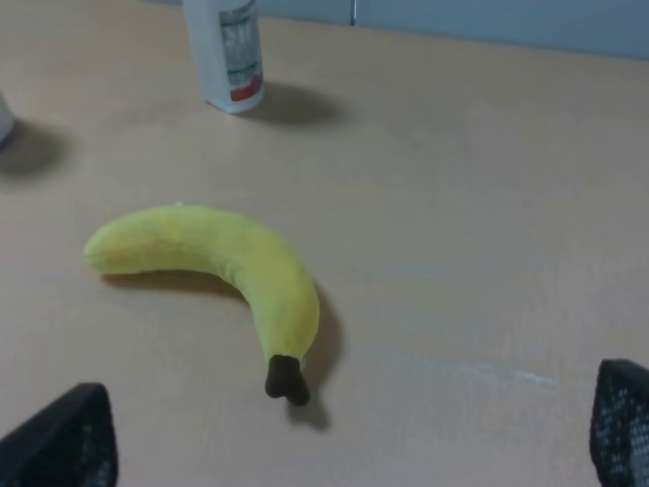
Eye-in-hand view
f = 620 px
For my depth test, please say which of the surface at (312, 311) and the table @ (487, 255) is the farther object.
The table @ (487, 255)
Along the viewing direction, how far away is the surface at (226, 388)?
Roughly 37 centimeters
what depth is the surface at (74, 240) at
Roughly 45 centimeters
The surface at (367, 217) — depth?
Roughly 47 centimeters
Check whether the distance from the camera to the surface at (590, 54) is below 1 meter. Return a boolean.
True
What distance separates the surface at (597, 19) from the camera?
Roughly 59 centimeters
